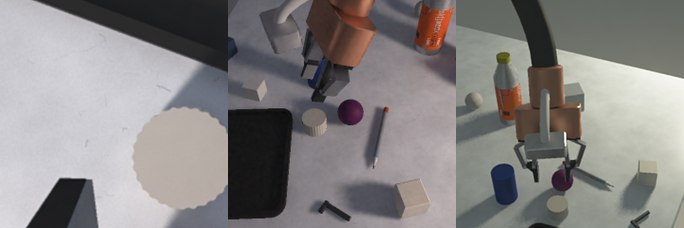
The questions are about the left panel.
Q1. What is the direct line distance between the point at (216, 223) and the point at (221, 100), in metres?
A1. about 0.055 metres

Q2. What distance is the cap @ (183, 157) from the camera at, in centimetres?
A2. about 15.0 centimetres

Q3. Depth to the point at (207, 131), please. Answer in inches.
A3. about 5.8 inches

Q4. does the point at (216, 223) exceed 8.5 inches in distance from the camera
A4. no

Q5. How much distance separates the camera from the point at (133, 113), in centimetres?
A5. about 17.9 centimetres

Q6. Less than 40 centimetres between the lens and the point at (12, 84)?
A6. yes

